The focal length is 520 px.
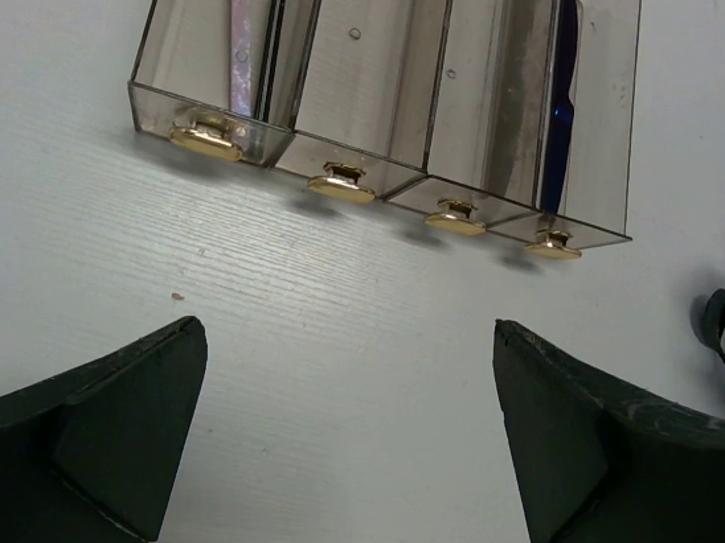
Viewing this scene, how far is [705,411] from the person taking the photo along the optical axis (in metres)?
0.448

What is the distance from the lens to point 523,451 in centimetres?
11.9

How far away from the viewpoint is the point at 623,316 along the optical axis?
16.70 inches

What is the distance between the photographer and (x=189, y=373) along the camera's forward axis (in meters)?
0.138

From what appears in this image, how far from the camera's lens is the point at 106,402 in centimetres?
9.4

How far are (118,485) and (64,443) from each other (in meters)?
0.022

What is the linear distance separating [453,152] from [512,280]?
105mm

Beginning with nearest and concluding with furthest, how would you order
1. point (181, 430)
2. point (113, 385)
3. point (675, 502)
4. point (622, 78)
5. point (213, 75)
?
point (675, 502), point (113, 385), point (181, 430), point (213, 75), point (622, 78)

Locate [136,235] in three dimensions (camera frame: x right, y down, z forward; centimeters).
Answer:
(-12.8, -2.0, 29.5)

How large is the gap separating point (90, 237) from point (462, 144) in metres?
0.254

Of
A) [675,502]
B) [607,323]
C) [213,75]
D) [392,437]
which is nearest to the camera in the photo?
[675,502]

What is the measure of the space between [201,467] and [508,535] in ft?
0.722

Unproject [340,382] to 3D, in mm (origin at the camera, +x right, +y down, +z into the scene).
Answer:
(-14, 71, 330)

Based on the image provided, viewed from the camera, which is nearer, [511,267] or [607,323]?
[511,267]

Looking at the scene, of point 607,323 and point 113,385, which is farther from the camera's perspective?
point 607,323

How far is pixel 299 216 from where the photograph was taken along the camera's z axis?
33.1 centimetres

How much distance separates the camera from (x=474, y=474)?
1.175 ft

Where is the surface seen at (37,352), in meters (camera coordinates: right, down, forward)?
(-0.171, 0.042, 0.272)

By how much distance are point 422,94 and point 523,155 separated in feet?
0.264

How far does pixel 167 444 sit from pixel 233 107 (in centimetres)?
24.1

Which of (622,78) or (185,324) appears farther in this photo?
(622,78)

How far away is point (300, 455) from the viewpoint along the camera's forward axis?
1.038 feet

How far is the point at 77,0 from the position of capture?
0.295 metres
